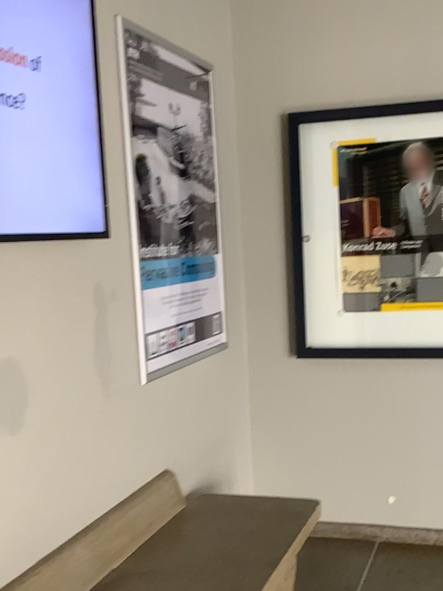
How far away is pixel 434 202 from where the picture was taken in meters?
3.61

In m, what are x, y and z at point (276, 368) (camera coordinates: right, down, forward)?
(0.26, 0.35, 3.90)

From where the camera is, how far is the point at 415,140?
362 centimetres

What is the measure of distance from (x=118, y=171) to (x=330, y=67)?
1.40 m

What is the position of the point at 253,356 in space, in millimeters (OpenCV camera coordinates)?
(153, 292, 3917)

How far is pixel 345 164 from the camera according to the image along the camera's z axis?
3733 millimetres

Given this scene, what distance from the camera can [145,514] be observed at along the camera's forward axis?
276 cm

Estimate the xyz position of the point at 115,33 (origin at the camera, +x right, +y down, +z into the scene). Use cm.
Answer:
(-35, -85, 277)

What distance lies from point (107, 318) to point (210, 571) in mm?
865

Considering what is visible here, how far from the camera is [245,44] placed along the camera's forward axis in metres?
3.85

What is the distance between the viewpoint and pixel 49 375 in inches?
92.8

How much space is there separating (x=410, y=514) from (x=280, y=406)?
80 centimetres

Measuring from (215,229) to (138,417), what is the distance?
1023 mm

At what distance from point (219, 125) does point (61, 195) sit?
1684mm

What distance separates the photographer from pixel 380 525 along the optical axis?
12.5ft

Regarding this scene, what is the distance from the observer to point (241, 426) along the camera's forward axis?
390 centimetres

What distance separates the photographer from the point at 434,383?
3689mm
